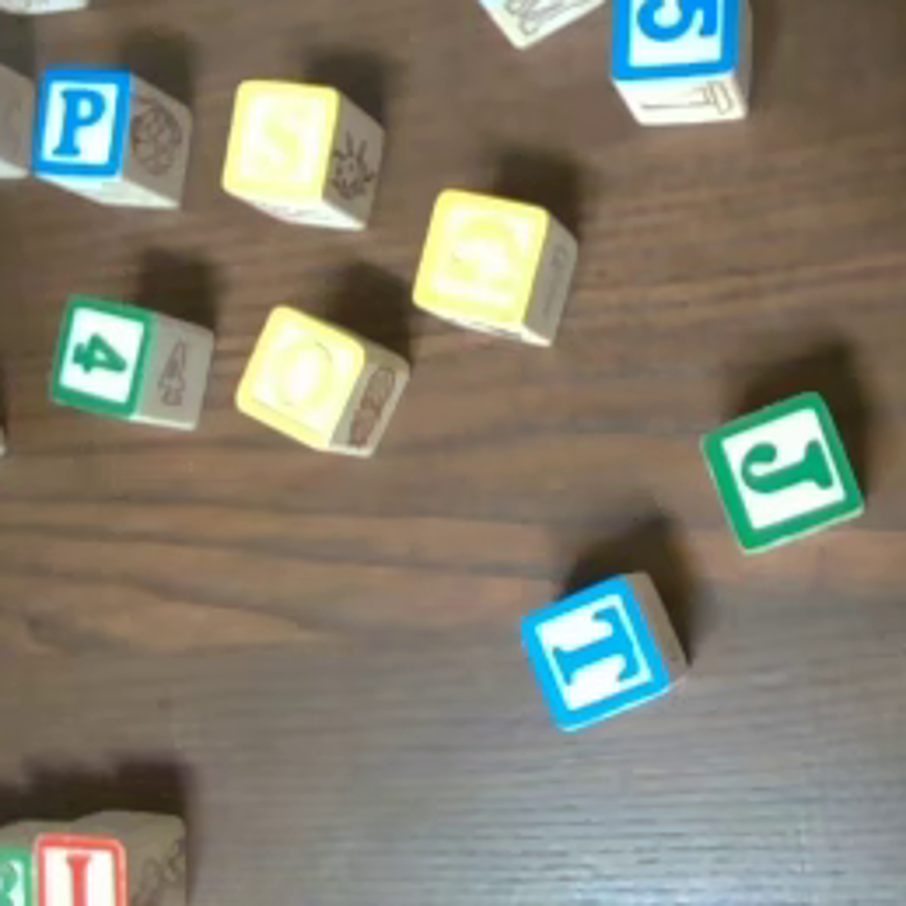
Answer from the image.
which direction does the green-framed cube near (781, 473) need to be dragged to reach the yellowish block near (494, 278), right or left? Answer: Left.
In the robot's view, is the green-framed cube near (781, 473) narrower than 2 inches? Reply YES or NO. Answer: YES.
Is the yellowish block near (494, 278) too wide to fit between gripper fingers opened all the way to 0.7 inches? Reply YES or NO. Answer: YES.
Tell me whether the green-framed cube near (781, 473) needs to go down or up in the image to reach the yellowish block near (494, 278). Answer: Up.
